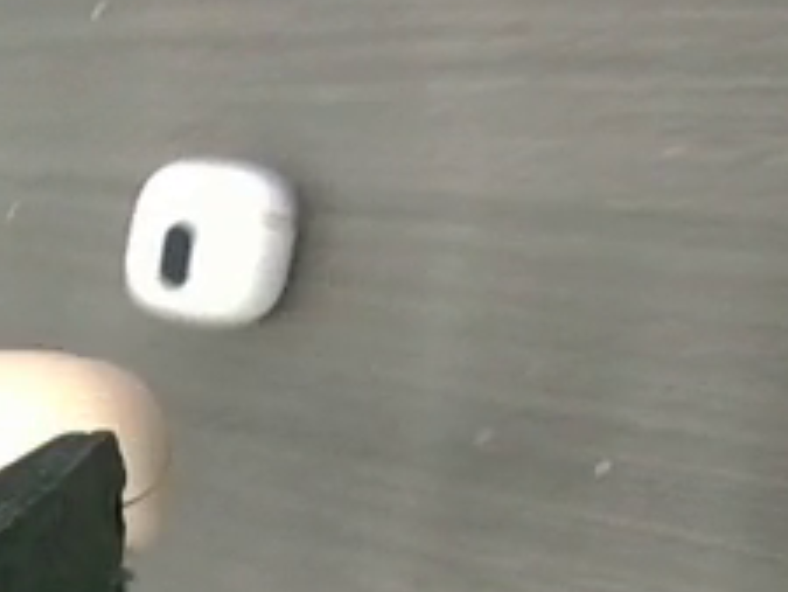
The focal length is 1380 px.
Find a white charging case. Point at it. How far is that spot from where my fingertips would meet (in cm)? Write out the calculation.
Where the fingertips would meet: at (463, 493), depth ≈ 14.9 cm
White charging case: at (215, 222), depth ≈ 37.4 cm
Ahead = object depth - fingertip depth = 37.4 - 14.9 = 22.5 cm
Right of the fingertips ≈ -7.2 cm
Down from the fingertips ≈ -4.7 cm
Distance = sqrt(ahead^2 + right^2 + down^2) = sqrt(22.5^2 + (-7.2)^2 + (-4.7)^2) = 24.1 cm
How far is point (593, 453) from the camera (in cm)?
32.9
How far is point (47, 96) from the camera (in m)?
0.453
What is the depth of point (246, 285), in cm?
37.2
